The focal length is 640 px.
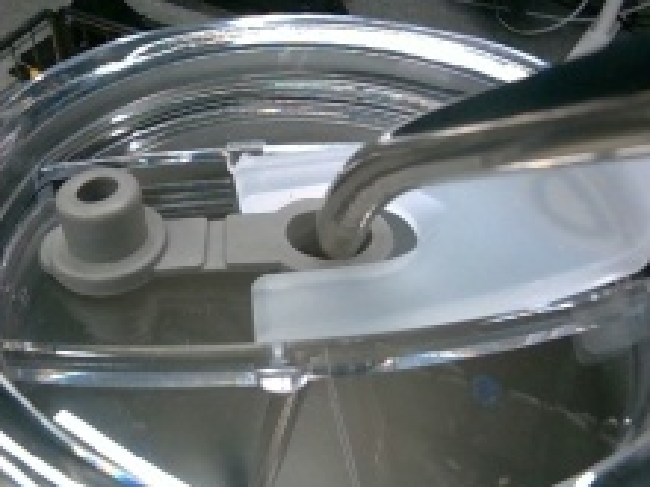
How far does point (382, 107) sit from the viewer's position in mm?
123

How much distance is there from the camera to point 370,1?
180.7 cm

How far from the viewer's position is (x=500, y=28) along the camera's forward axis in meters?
1.77

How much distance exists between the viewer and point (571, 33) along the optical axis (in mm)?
1778

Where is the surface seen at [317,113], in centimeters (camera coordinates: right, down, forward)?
(-0.2, -2.5, 12.3)

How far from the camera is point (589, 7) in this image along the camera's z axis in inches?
72.62

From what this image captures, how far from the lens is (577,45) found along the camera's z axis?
5.676ft

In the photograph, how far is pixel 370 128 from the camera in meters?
0.12

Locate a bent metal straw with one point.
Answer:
[503,140]

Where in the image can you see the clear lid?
[353,458]

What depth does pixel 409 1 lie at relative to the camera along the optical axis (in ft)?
5.98
